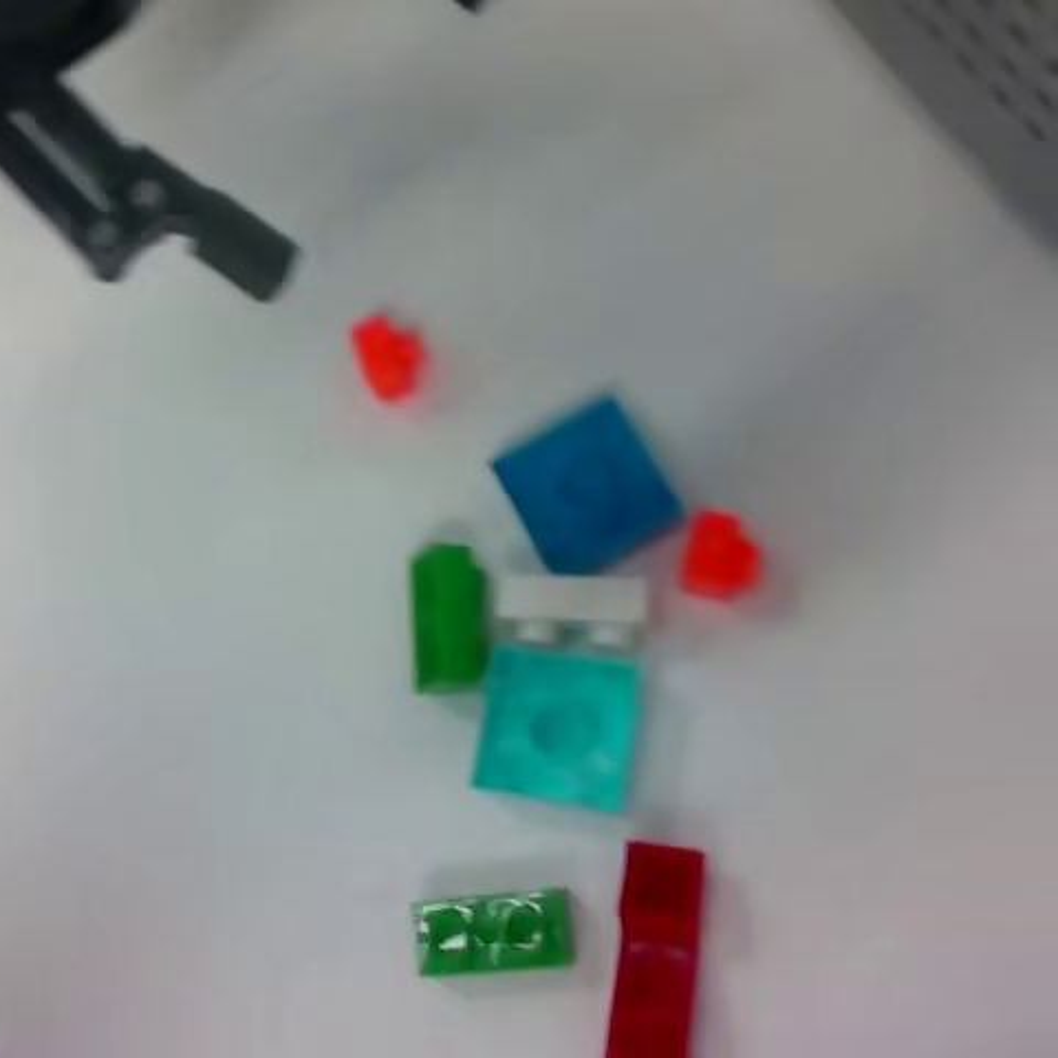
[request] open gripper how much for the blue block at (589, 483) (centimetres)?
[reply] about 3.2 centimeters
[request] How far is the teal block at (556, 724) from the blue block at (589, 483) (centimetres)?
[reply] about 5.4 centimeters
